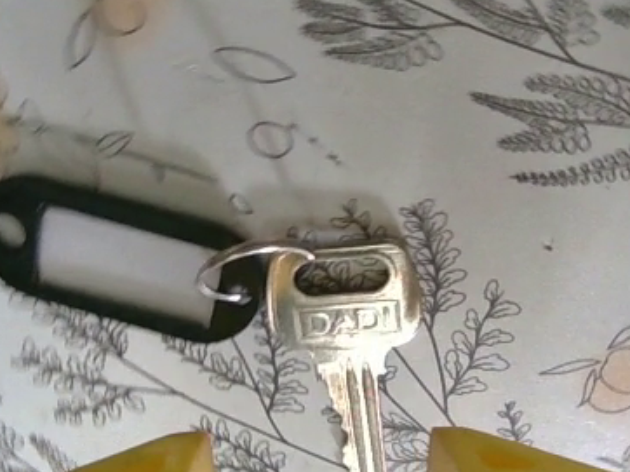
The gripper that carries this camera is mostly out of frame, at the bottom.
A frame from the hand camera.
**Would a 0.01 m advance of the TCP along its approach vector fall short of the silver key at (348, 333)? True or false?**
True.

